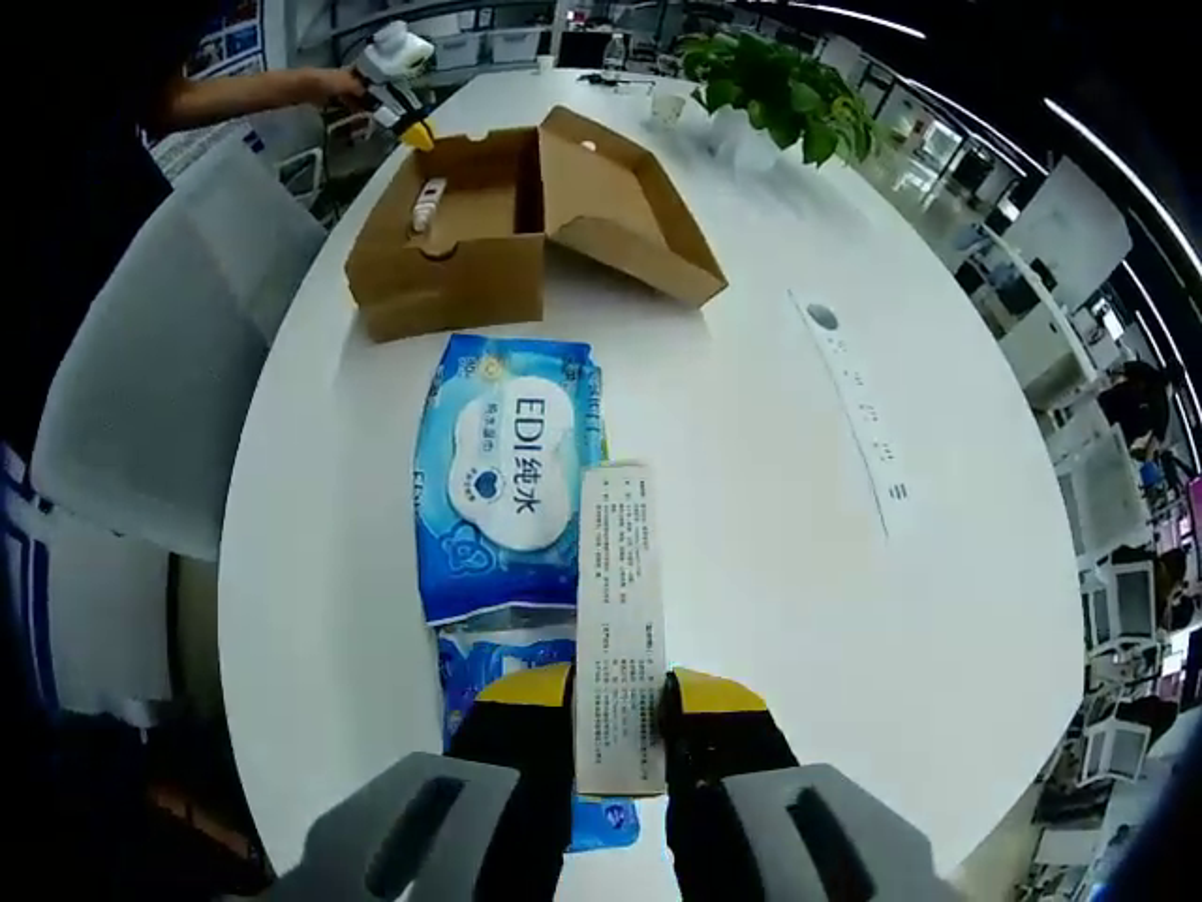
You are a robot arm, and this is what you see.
1. Estimate the distance from the camera to the blue soft pack @ <511, 433>.
[a] 0.024 metres [b] 0.051 metres [c] 0.109 metres [d] 0.232 metres
d
2. To grasp the white carton @ <620, 606>, what opening width is needed?
[a] 0.025 metres [b] 0.174 metres [c] 0.091 metres [d] 0.048 metres
a
